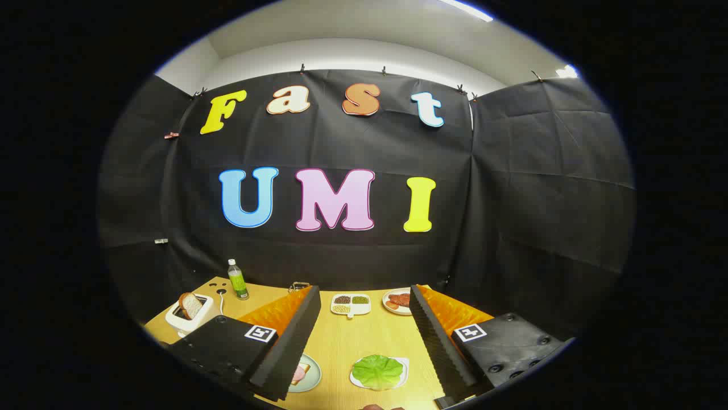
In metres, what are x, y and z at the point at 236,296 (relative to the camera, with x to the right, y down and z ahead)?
(-0.604, 0.439, 0.602)

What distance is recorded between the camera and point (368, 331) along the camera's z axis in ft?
1.656

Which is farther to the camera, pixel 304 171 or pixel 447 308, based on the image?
pixel 304 171

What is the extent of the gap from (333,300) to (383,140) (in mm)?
876

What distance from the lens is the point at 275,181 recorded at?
78.3cm

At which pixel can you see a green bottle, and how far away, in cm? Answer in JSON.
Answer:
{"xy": [237, 281], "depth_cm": 58.4}

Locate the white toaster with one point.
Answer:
[182, 323]

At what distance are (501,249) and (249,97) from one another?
5.608 ft

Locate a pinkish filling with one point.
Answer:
(300, 372)

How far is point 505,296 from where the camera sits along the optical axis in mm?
674

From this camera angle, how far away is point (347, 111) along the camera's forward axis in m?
0.838

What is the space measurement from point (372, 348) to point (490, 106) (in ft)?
5.153

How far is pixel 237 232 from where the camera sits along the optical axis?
0.768 meters

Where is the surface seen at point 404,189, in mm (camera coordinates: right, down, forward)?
(174, -130, 894)

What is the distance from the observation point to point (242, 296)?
1.928 ft

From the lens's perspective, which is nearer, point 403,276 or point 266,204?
point 266,204

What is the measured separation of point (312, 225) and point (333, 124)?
0.571 metres

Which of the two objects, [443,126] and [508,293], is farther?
[443,126]

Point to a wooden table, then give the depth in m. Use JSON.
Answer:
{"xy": [341, 341], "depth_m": 0.446}

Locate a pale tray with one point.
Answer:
[404, 373]

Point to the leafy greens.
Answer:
[376, 370]

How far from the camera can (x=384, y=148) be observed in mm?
869

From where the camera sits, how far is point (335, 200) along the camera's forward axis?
0.830m
